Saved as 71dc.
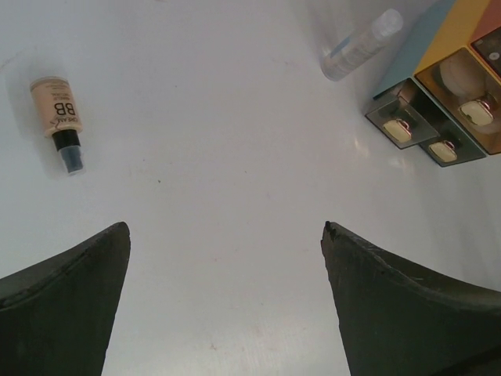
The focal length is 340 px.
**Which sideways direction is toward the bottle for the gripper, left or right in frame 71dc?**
right

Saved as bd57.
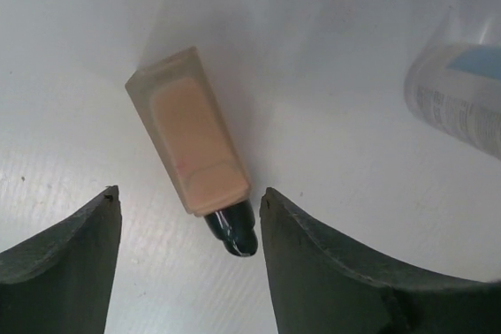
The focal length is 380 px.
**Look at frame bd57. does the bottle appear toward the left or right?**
left

